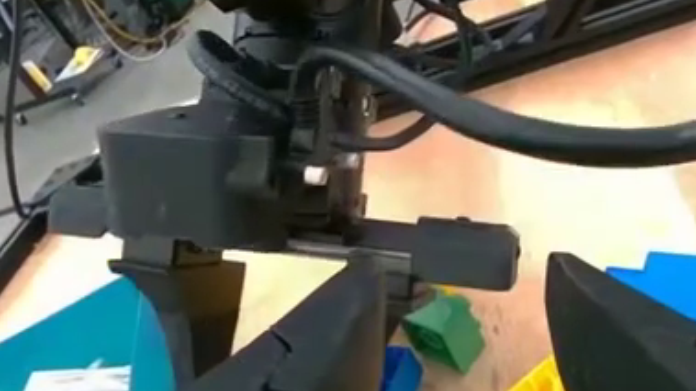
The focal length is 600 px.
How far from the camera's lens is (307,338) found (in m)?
0.07

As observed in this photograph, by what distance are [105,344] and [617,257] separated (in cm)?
28.0

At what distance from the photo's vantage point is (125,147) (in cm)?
17.5

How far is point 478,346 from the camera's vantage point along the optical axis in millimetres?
274

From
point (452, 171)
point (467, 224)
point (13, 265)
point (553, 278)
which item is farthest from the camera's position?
point (13, 265)

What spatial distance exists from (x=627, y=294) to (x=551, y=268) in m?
0.02

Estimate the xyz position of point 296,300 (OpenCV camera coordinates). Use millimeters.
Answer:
(-29, 62, 361)

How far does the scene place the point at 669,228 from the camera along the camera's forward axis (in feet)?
0.91

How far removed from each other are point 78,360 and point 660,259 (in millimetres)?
310

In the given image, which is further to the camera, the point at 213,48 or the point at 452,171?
the point at 452,171

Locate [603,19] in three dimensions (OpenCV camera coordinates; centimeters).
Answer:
(19.4, -13.4, 42.9)

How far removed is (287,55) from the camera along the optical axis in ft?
0.69

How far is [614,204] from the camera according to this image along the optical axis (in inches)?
12.02

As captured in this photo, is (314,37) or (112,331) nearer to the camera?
(314,37)

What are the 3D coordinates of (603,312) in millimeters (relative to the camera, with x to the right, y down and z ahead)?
(34, 16, 78)

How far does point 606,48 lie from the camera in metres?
0.42

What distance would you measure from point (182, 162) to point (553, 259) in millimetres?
109

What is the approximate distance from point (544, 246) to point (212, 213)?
0.20 metres

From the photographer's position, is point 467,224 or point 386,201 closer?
point 467,224

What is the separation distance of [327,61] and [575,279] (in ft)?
0.37

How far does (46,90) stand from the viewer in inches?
149.49

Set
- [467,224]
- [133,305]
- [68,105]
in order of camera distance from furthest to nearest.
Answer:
1. [68,105]
2. [133,305]
3. [467,224]

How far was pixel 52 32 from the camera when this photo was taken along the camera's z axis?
380.3cm
